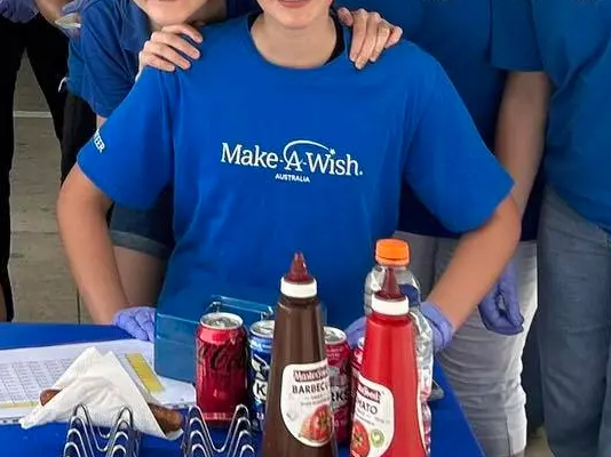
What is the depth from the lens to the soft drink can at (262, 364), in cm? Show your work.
Edge pixels: (264, 318), (258, 422)
Physical size across the line of sight ≈ 13.4 cm
Size in pixels = sqrt((264 - 258)^2 + (422 - 318)^2) = 104 px
Focal length ≈ 1380 px
Depth = focal length * physical size / size in pixels = 1380 * 13.4 / 104 = 177.8 cm
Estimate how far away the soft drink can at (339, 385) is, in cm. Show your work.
Edge pixels: (337, 328), (344, 444)
Physical size across the line of sight ≈ 14.5 cm
Size in pixels = sqrt((344 - 337)^2 + (444 - 328)^2) = 116 px
Depth = focal length * physical size / size in pixels = 1380 * 14.5 / 116 = 172.5 cm
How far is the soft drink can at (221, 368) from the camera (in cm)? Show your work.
Edge pixels: (222, 312), (220, 425)
Physical size across the line of sight ≈ 15.1 cm
Size in pixels = sqrt((222 - 220)^2 + (425 - 312)^2) = 113 px
Depth = focal length * physical size / size in pixels = 1380 * 15.1 / 113 = 184.4 cm
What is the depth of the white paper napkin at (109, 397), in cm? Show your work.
Edge pixels: (20, 420), (178, 430)
Physical size across the line of sight ≈ 20.7 cm
Size in pixels = sqrt((178 - 20)^2 + (430 - 420)^2) = 158 px
Depth = focal length * physical size / size in pixels = 1380 * 20.7 / 158 = 180.8 cm
